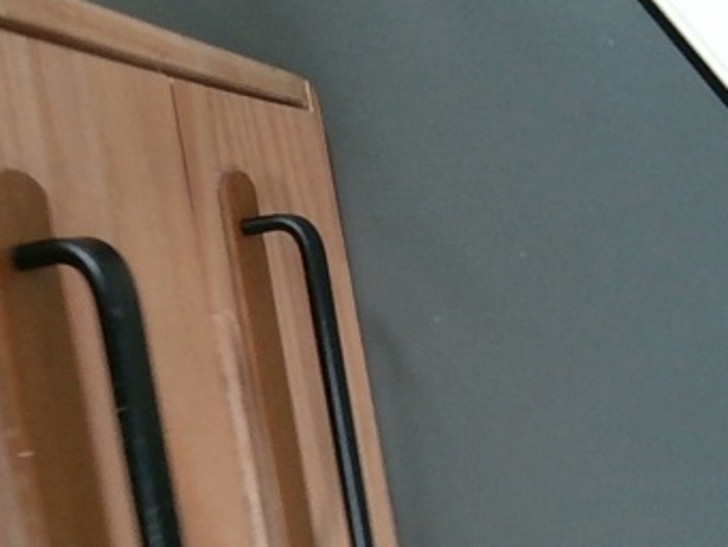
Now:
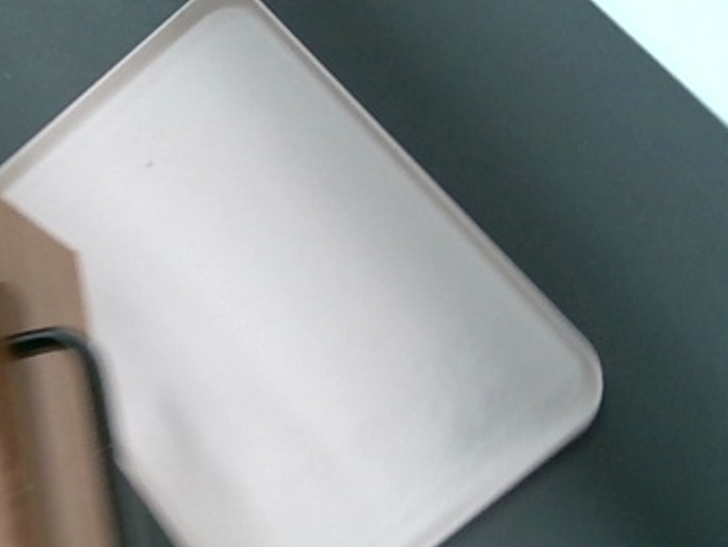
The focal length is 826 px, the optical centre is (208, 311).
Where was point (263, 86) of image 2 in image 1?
out of view
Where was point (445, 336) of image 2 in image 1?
out of view
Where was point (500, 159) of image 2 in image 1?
out of view
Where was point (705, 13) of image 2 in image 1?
out of view
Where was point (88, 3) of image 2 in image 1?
out of view
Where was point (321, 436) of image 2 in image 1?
out of view
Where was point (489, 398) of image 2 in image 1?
out of view
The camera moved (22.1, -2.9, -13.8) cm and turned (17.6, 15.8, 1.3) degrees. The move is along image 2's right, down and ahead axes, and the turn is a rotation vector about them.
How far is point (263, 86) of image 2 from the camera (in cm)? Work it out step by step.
In image 1: out of view, so can't triangulate
Estimated depth ≈ 57.3 cm
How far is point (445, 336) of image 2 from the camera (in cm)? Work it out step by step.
In image 1: out of view, so can't triangulate
Estimated depth ≈ 51.8 cm
